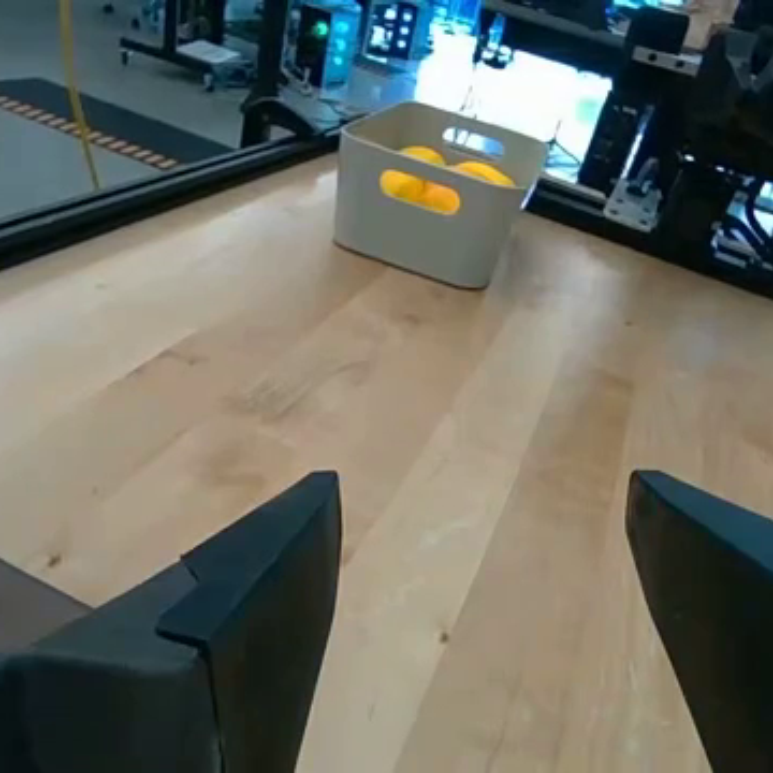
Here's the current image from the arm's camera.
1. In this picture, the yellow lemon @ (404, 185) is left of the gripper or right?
The yellow lemon @ (404, 185)? left.
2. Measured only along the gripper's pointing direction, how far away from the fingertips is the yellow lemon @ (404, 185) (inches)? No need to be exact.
Around 16 inches to go.
